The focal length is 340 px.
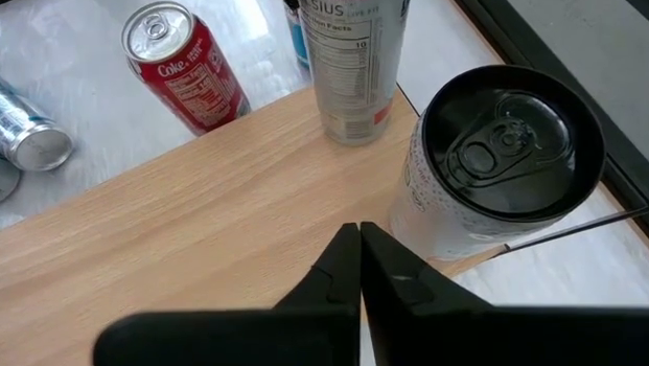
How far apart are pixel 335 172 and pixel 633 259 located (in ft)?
0.833

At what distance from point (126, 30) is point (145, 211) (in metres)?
0.138

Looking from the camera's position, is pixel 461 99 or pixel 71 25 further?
pixel 71 25

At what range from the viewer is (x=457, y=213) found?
11.5cm

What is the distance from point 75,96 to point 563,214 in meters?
0.460

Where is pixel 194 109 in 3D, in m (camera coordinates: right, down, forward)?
(-0.107, -0.061, 0.279)

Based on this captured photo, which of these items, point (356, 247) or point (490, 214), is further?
point (490, 214)

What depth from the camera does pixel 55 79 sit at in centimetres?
38.9

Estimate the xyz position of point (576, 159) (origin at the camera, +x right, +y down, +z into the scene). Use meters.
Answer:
(0.082, -0.008, 0.109)

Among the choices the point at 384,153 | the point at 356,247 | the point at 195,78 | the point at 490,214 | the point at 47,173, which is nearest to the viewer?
the point at 356,247

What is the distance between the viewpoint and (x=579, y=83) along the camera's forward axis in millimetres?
323

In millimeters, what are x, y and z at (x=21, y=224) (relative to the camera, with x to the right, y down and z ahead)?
(-257, 35, 286)

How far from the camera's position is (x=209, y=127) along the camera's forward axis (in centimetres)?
30.5

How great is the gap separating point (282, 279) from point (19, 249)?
224mm

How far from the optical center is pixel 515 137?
0.113m

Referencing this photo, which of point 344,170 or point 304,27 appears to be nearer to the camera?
point 304,27

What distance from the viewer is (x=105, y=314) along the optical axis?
25.6cm

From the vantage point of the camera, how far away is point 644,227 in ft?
0.909

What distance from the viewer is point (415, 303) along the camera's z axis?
0.060 m

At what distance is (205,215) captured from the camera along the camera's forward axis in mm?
273

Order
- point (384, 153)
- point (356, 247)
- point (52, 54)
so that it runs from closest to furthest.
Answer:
point (356, 247) → point (384, 153) → point (52, 54)

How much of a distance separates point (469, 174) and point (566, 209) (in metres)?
0.030
